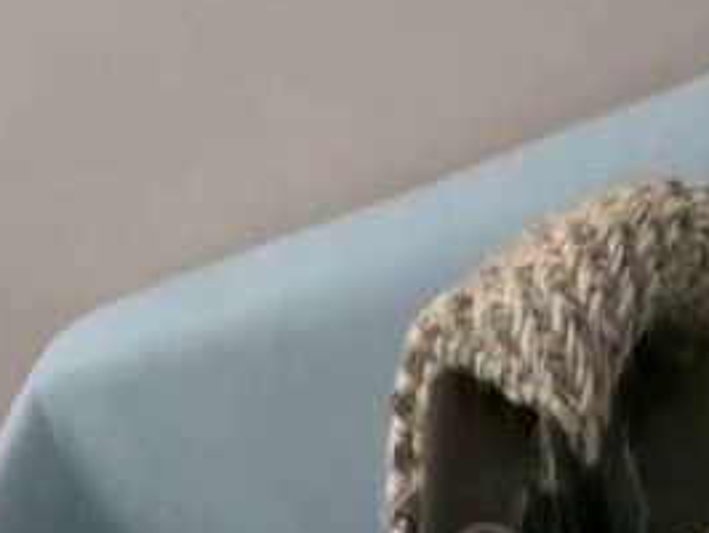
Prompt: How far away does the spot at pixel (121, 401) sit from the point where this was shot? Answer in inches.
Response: 45.1 in.

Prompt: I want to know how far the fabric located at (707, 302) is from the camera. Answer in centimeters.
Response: 10.9 cm.

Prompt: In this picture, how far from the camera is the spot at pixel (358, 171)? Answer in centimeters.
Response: 87.9 cm.

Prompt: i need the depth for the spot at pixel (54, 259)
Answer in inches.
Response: 53.2 in.

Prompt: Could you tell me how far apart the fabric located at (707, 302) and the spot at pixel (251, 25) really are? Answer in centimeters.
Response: 81.1 cm.

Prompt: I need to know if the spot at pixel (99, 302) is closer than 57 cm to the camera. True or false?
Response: False.

